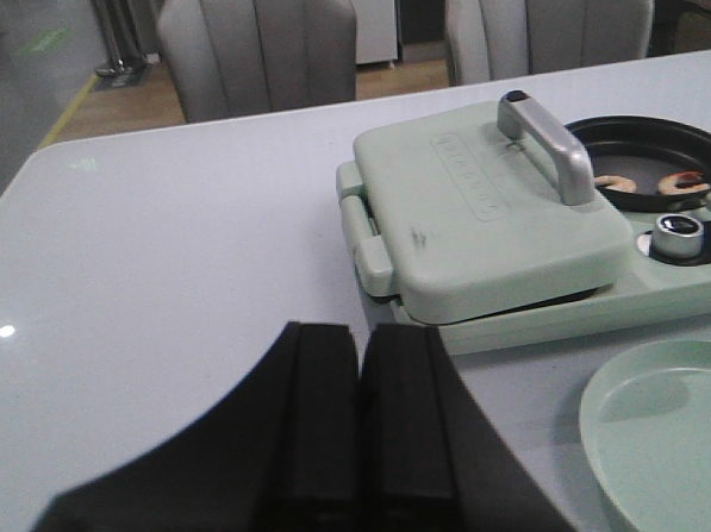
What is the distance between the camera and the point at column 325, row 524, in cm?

7.3 cm

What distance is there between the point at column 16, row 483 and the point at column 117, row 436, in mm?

67 mm

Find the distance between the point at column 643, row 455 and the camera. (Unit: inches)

14.6 in

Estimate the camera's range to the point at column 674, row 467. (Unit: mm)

364 mm

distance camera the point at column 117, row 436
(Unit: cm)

43.1 cm

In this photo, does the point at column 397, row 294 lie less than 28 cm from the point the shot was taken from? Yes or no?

no

